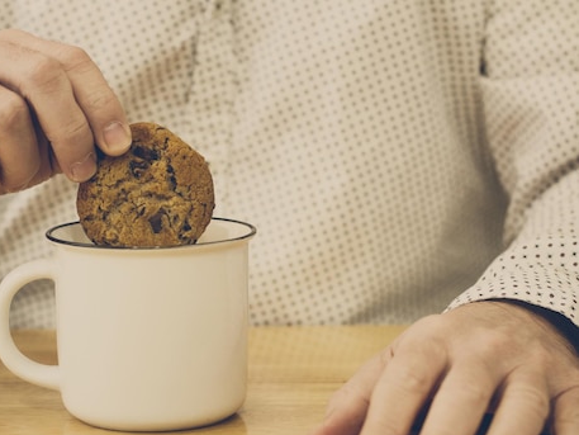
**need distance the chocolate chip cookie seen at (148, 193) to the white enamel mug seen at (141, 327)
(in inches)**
2.2

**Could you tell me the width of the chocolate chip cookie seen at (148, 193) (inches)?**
2.3

